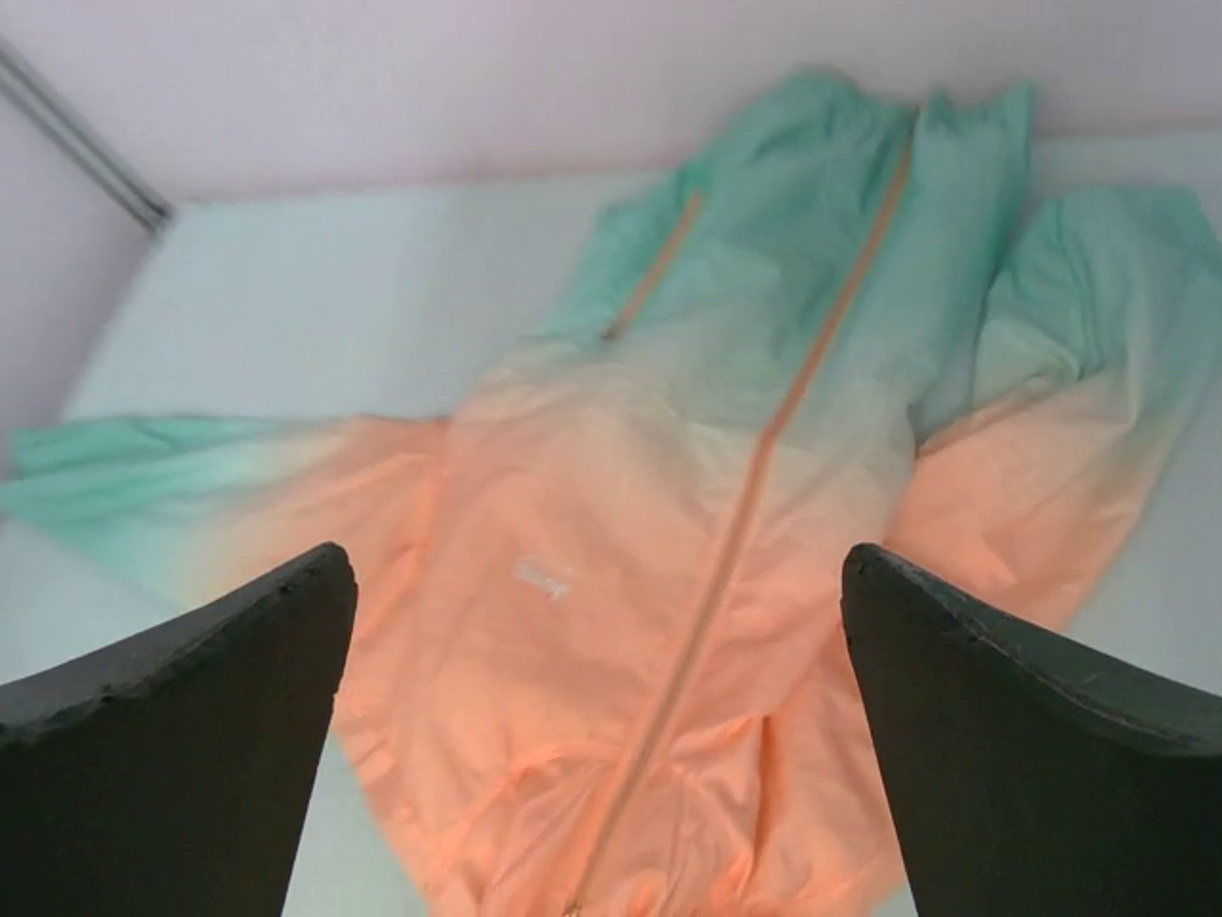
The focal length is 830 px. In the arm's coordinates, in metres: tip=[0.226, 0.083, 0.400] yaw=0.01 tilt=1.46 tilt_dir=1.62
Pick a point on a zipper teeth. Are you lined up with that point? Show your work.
Zipper teeth: pixel (774, 428)
Spot straight below the gripper: (804, 838)
Gap right in the picture ≈ 0.014 m, ignoring height (the point only appears left of the landing spot because of the viewpoint)
Gap up in the picture ≈ 0.259 m
Picture right, in the arm's axes = (cos(yaw), sin(yaw)) = (cos(0.01), sin(0.01)) = (1.000, 0.010)
Picture up, in the arm's axes = (-sin(yaw), cos(yaw)) = (-0.010, 1.000)
Move = gap right × picture right + gap up × picture up = 0.014 × (1.000, 0.010) + 0.259 × (-0.010, 1.000) = (0.011, 0.259) m
Target = tip + move = (0.226, 0.083) + (0.011, 0.259) = (0.237, 0.342) m
Length of the move = √(0.011² + 0.259²) = 0.259 m
Lined up (within 0.02 m)? 0.259 ≥ 0.02, so no
